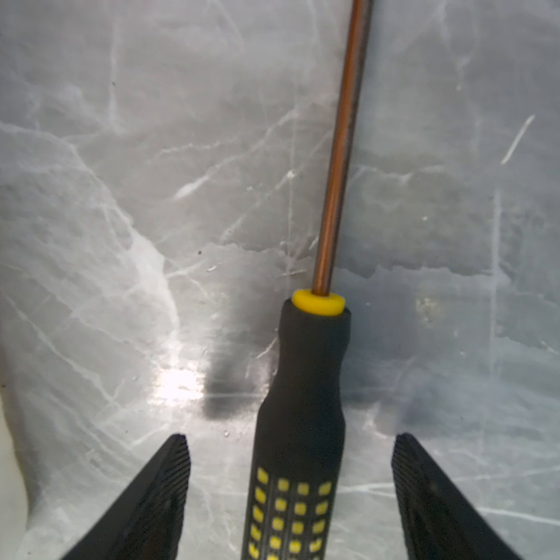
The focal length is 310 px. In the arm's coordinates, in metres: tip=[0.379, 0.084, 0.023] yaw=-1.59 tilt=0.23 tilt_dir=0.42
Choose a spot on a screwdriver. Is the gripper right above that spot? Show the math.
Screwdriver: at (300, 412)
Going straight down, the gripper lands at: (295, 451)
Offset right in the image ~ 0.003 m
Offset up in the image ~ 0.018 m
Image right, in the arm's axes = (cos(yaw), sin(yaw)) = (cos(-1.59), sin(-1.59)) = (-0.019, -1.000)
Image up, in the arm's axes = (-sin(yaw), cos(yaw)) = (1.000, -0.019)
Move = offset right * image right + offset up * image up = 0.003 * (-0.019, -1.000) + 0.018 * (1.000, -0.019) = (0.018, -0.003) m
New position = tip + move = (0.379, 0.084) + (0.018, -0.003) = (0.397, 0.081) m
Distance to move = sqrt(0.018**2 + (-0.003)**2) = 0.018 m
Lined up (within 0.02 m)? 0.018 < 0.02, so yes
